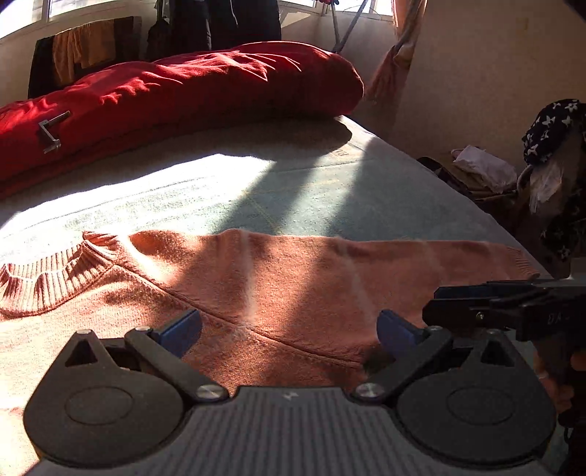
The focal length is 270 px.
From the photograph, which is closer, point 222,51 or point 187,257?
point 187,257

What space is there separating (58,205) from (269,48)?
713 millimetres

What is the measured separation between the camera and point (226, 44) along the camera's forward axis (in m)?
1.00

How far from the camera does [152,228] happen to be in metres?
0.28

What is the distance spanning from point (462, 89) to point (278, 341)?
1609mm

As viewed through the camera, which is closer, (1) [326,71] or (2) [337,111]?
(1) [326,71]

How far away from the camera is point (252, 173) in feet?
1.30

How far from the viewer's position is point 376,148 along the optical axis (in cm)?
57.9

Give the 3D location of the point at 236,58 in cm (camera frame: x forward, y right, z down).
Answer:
(54.1, -13.1, -46.1)

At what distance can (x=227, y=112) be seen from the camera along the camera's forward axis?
51.5 centimetres

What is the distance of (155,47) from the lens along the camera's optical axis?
112.2 centimetres

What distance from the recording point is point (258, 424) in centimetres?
4.9

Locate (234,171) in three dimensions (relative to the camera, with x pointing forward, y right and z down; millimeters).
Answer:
(391, -84, -112)

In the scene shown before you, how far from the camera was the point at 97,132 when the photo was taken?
1.241ft

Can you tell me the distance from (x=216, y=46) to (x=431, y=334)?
1.35m

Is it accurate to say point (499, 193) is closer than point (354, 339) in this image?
No

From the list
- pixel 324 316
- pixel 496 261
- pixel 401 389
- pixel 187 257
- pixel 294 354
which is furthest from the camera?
pixel 496 261

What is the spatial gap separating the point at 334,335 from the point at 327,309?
2.7 centimetres

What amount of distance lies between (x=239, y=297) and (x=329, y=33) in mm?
2502

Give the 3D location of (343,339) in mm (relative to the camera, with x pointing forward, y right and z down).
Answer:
(198, 40, 71)

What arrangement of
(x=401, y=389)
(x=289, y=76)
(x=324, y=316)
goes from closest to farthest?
1. (x=401, y=389)
2. (x=324, y=316)
3. (x=289, y=76)

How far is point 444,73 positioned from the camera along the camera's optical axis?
114.2cm
